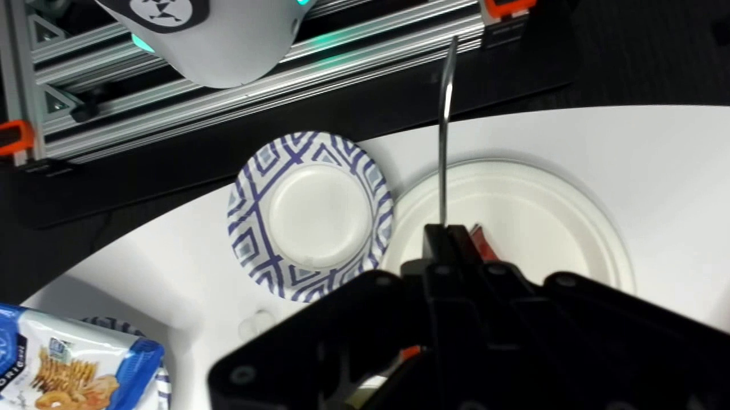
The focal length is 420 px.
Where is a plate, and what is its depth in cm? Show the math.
Location: (310, 203)
Opposite edges: (234, 253), (381, 173)
Apparent size = sqrt((381 - 234)^2 + (253 - 173)^2) = 167 px
True size: about 14.9 cm
Distance = focal length * true size / apparent size = 420 * 14.9 / 167 = 37.5 cm
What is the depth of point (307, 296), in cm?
36.1
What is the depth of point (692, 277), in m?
0.345
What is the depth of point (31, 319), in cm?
33.3
